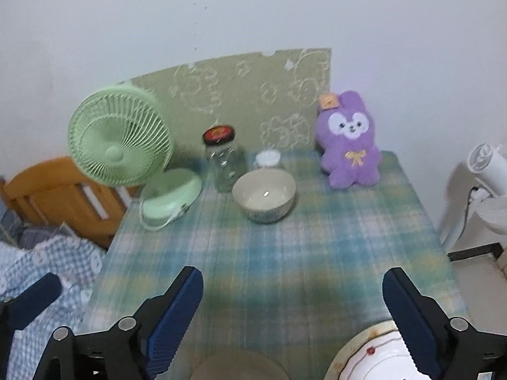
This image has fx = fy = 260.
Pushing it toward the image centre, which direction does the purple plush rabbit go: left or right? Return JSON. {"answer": "left"}
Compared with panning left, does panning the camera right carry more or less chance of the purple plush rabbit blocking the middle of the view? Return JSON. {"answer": "more"}
